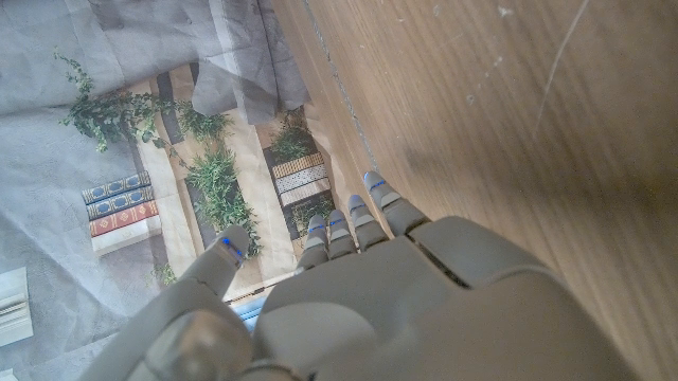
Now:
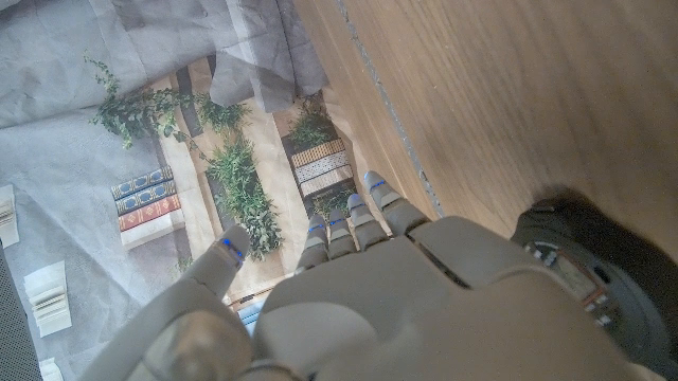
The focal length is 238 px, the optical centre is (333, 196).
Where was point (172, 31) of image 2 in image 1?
[153, 35]
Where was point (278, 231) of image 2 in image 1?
[257, 239]
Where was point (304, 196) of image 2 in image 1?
[284, 206]
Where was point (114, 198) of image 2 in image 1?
[86, 202]
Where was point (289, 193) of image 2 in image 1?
[269, 202]
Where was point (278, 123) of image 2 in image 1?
[260, 135]
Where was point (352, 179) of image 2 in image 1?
[329, 191]
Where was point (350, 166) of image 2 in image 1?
[327, 179]
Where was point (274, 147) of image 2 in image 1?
[256, 158]
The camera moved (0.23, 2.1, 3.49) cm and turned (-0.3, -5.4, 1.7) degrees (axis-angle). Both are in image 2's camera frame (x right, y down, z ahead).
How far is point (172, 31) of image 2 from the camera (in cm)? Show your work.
Match in image 1: (153, 35)
Lens distortion: small, but non-square pixels can throw off triangulation
Estimated depth ≈ 58.3 cm
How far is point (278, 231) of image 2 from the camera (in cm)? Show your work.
Match in image 1: (257, 239)
Lens distortion: small
With the camera's turn undone = (257, 239) rotated by (0.3, 5.4, -1.7) degrees = (282, 239)
Parallax in y = 239 - 231 = 8 px, too small to triangulate
Estimated depth ≈ 51.8 cm
